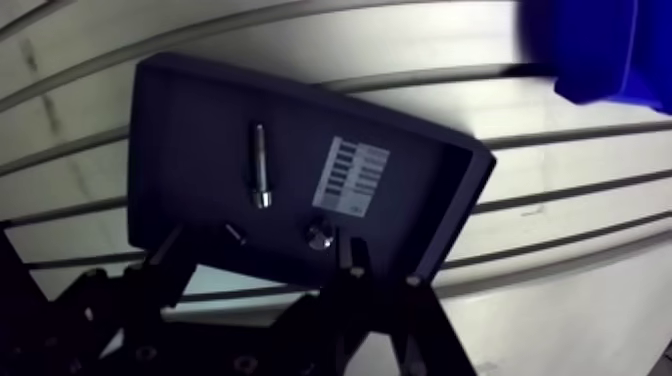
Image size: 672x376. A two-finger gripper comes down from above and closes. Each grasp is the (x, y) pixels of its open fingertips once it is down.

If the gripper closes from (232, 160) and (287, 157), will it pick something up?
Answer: Yes

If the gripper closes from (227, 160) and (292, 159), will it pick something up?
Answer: Yes

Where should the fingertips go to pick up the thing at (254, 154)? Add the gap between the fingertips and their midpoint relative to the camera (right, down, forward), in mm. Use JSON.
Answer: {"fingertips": [[231, 158], [286, 162]], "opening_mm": 34, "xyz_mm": [-44, -23, 229]}

